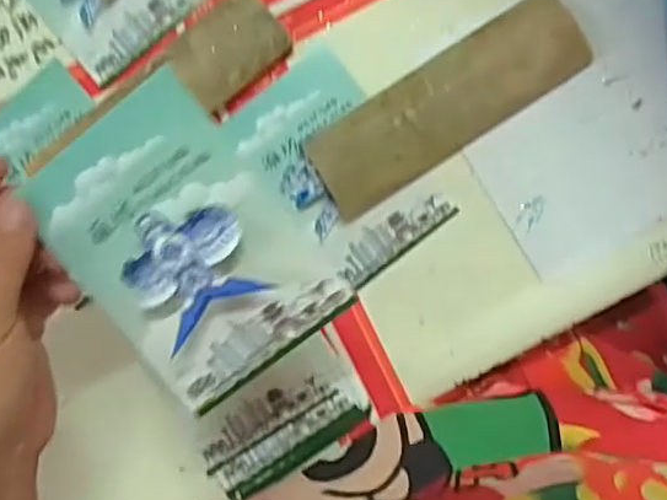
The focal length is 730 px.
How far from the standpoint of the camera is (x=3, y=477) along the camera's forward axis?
0.28 metres

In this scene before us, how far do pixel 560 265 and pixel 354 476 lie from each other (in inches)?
6.22

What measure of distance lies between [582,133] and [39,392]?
11.94 inches

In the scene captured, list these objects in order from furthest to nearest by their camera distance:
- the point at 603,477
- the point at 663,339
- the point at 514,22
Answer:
the point at 663,339, the point at 514,22, the point at 603,477

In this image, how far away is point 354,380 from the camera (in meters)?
0.41

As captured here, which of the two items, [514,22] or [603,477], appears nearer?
[603,477]

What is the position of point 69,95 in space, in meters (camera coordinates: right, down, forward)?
(-0.155, -0.091, 0.414)

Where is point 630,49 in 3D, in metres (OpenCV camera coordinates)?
(0.163, -0.111, 0.404)

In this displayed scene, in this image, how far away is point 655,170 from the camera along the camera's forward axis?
401 millimetres

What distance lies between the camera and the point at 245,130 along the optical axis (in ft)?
1.35

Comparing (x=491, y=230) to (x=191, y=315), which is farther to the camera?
(x=491, y=230)

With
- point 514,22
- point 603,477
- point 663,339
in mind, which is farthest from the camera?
point 663,339

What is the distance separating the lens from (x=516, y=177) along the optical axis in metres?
0.41

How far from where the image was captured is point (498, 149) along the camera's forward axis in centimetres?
40.6

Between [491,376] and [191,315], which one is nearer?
[191,315]

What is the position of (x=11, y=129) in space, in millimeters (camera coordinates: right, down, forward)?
(-192, -72, 419)

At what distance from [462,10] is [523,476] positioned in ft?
0.83

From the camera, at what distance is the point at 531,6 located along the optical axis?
1.298ft

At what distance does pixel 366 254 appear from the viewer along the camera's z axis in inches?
16.23

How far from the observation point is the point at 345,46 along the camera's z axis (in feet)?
1.34

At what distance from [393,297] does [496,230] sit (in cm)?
6.8

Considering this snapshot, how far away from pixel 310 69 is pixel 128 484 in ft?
0.85

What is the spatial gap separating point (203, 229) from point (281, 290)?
0.04 metres
